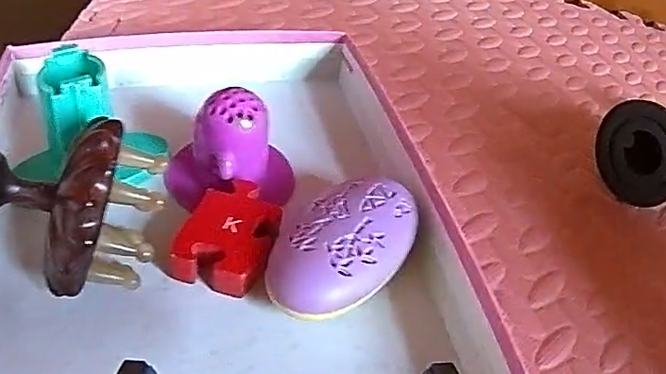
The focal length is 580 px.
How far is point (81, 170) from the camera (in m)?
0.178
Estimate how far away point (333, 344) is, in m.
0.206
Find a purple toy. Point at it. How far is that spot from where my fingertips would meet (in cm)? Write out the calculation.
Where the fingertips would meet: pixel (284, 372), depth ≈ 13.1 cm
Purple toy: pixel (230, 146), depth ≈ 22.8 cm
Forward = object depth − fingertip depth = 22.8 − 13.1 = 9.7 cm
Right of the fingertips ≈ -2.2 cm
Down from the fingertips ≈ -6.4 cm
Distance = √(forward² + right² + down²) = √(9.7² + (-2.2)² + (-6.4)²) = 11.8 cm
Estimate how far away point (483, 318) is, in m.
0.190
